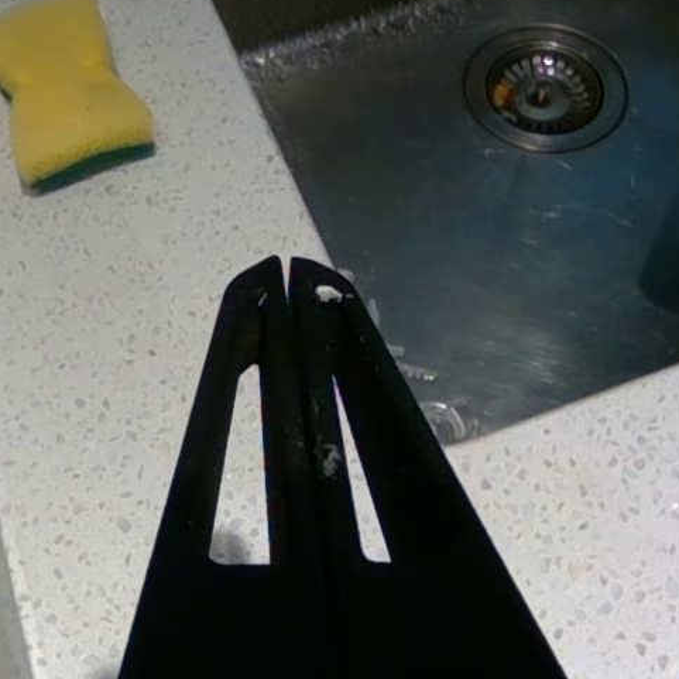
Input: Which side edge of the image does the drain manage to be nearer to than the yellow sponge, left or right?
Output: right
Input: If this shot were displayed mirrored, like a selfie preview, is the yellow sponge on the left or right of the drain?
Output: right
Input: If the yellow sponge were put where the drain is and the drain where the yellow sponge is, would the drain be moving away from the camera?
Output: no
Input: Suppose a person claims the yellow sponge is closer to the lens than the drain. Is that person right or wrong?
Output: right
